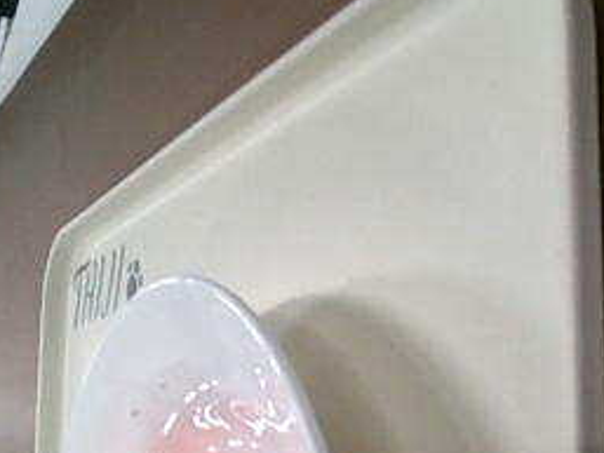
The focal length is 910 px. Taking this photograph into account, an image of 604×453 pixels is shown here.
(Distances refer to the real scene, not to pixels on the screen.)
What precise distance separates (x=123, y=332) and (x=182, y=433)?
0.121ft

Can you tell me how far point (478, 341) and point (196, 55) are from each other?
20.9 centimetres

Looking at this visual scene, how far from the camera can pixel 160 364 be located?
0.915 feet

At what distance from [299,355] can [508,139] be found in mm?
96

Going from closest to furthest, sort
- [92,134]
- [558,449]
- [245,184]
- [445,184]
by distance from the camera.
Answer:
[558,449], [445,184], [245,184], [92,134]

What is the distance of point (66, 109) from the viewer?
52.8 centimetres

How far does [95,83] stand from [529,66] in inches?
13.24

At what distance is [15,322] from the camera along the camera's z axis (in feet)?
1.94

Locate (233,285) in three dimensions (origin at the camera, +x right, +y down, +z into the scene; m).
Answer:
(-0.022, 0.020, 0.301)

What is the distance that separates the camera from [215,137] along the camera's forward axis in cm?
31.4

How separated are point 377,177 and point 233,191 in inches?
3.49

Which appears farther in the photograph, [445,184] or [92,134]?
[92,134]

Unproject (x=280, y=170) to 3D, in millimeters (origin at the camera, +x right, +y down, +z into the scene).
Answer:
(-6, -16, 280)

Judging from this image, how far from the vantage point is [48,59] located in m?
0.59

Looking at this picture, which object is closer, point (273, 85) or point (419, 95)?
point (419, 95)

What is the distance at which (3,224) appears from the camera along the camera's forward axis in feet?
2.16

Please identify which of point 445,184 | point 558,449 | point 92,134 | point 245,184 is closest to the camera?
point 558,449

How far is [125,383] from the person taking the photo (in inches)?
11.71

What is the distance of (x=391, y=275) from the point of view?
218 millimetres

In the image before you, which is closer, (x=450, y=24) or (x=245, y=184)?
(x=450, y=24)

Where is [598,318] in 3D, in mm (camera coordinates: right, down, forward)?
(52, 16, 156)

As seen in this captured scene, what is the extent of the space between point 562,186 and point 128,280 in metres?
0.27

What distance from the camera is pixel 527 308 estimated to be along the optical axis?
0.570 ft
